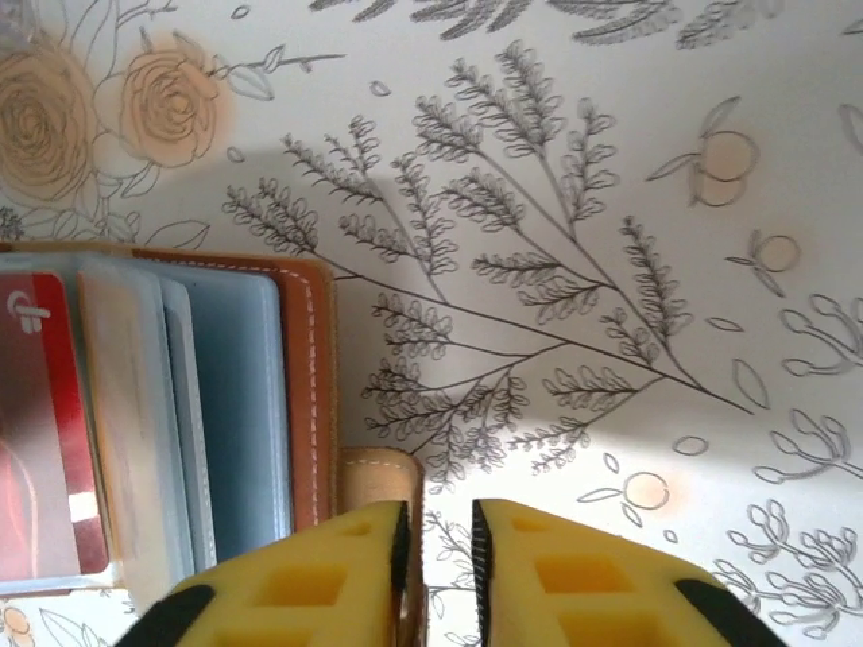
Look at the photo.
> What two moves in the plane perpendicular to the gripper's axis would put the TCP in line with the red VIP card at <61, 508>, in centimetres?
The alignment correction needed for the red VIP card at <61, 508> in the end effector's frame is 9.4 centimetres left and 2.5 centimetres down.
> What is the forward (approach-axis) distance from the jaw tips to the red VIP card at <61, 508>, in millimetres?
Around 29 millimetres forward.
